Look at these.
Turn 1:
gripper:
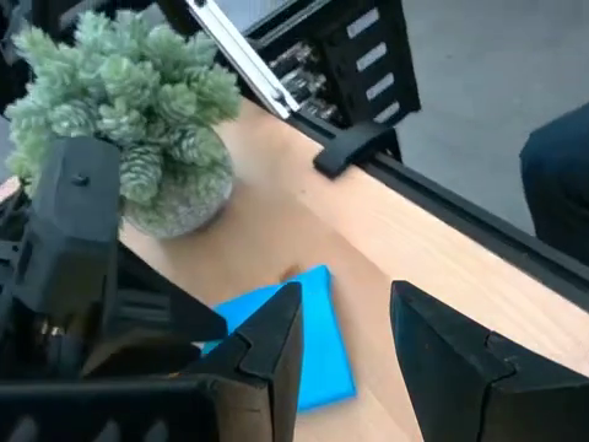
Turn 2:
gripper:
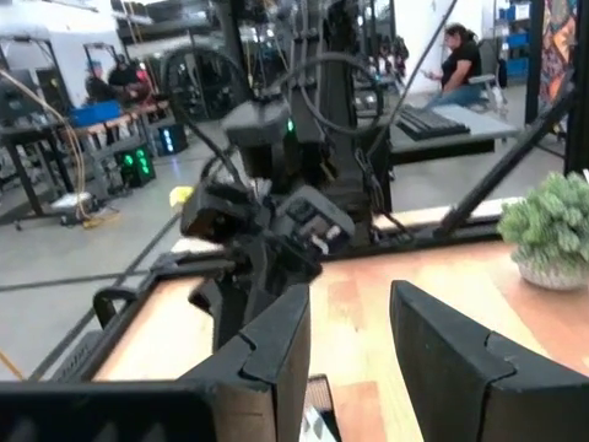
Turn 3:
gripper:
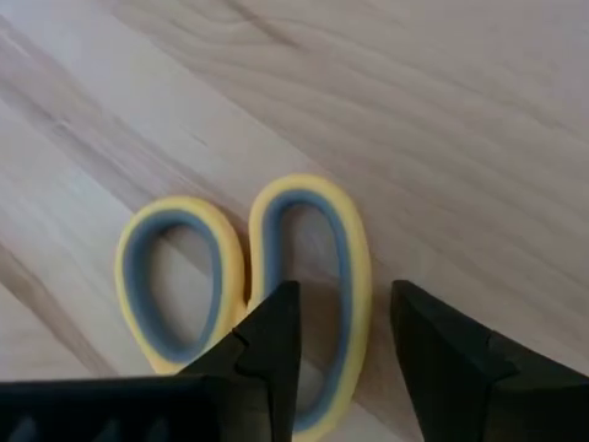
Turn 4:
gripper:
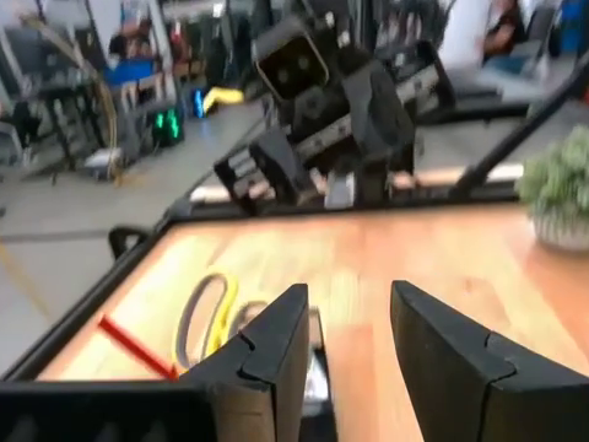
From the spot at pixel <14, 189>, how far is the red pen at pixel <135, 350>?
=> 473.3 cm
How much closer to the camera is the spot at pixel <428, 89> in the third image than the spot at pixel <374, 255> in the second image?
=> 57.1 cm
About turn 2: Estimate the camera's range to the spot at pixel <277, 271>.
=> 31.1 cm
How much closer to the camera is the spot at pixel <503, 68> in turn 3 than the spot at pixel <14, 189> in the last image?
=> 398.0 cm
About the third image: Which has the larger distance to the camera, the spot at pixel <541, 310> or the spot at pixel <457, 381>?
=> The spot at pixel <541, 310>
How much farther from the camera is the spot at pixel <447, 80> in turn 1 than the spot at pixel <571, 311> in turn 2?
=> 114.9 cm
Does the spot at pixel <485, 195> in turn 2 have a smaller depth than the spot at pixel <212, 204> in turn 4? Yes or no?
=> Yes
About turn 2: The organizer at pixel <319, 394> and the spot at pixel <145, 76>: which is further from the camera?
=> The spot at pixel <145, 76>
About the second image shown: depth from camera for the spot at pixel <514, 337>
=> 44.3 cm
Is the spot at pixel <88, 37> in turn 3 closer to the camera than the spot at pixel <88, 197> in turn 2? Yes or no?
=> Yes
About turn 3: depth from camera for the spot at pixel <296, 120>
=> 11.1 cm
